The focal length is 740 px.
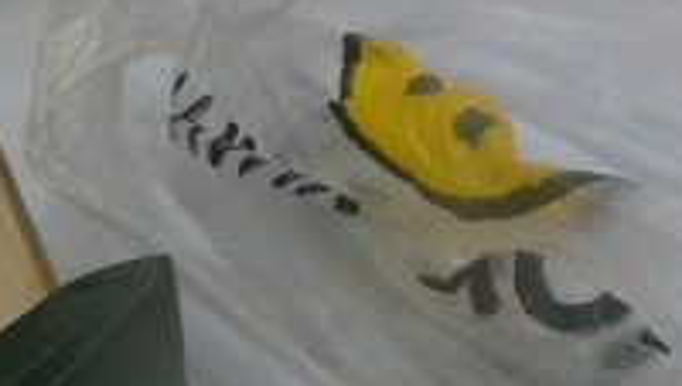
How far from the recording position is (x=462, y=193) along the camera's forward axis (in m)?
0.171

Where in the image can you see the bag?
[567, 165]

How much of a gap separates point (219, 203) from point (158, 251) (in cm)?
2.4

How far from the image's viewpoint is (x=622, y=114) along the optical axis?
267mm

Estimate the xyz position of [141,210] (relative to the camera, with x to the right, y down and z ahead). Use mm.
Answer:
(-65, 6, 263)

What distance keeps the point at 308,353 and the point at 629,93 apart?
0.163 metres

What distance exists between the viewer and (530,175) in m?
0.163

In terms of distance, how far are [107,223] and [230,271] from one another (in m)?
0.055

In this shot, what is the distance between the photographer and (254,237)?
0.228 meters

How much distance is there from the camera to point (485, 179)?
169 mm

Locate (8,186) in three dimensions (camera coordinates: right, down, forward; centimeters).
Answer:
(-12.4, -0.2, 30.6)

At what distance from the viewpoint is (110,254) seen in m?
0.254

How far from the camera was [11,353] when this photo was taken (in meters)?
0.072

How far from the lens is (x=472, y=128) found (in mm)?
180

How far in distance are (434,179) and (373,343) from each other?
4.5 centimetres
